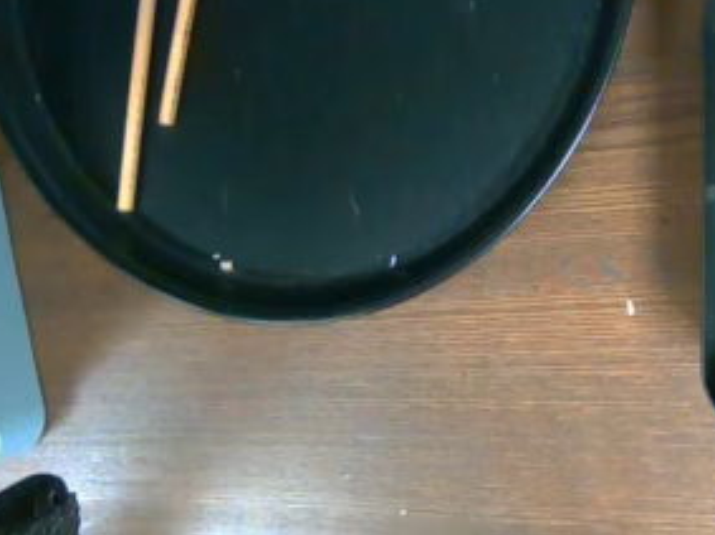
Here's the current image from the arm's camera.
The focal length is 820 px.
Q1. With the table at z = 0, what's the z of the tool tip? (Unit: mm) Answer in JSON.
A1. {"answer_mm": 287}

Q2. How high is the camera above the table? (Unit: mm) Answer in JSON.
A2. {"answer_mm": 373}

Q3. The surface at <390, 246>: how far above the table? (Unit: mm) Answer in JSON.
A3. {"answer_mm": 0}

